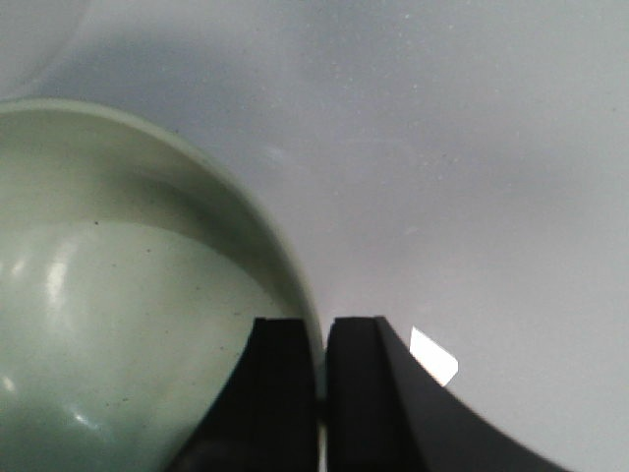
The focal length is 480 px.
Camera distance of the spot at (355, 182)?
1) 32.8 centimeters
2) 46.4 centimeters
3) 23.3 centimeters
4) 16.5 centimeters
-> 4
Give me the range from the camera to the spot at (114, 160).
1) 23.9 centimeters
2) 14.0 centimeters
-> 2
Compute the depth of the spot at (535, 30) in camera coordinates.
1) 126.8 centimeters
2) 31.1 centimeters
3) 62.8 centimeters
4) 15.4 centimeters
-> 4
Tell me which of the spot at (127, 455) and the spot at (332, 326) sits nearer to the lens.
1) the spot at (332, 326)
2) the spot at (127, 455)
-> 1
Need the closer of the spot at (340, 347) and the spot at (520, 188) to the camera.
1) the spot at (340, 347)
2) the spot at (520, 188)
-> 1
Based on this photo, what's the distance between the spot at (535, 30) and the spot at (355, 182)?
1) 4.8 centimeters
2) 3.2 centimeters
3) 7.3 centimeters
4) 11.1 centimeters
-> 3
